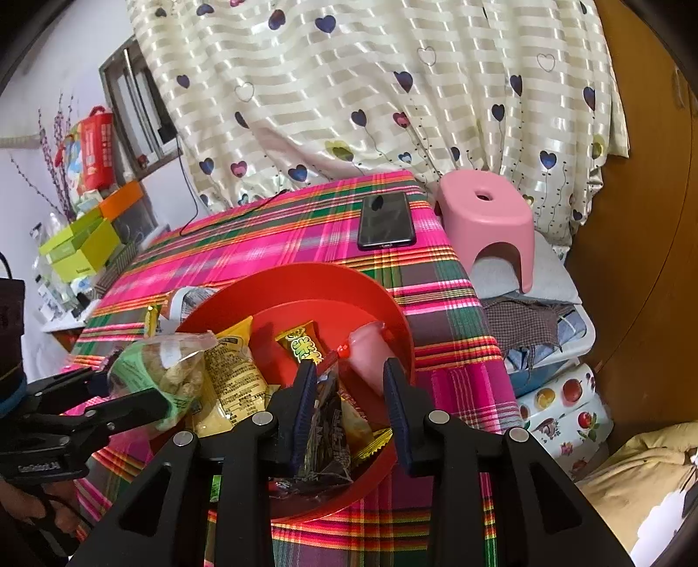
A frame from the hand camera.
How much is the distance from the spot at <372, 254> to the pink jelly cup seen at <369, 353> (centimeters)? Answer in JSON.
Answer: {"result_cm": 18.2}
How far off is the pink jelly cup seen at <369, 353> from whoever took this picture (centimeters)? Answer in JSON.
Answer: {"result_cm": 17.0}
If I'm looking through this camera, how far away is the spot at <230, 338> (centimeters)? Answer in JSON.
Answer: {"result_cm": 19.0}
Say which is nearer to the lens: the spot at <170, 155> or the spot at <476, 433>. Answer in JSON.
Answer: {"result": "spot at <476, 433>"}
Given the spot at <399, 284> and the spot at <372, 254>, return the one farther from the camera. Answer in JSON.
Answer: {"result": "spot at <372, 254>"}
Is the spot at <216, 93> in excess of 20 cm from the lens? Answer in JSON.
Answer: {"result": true}
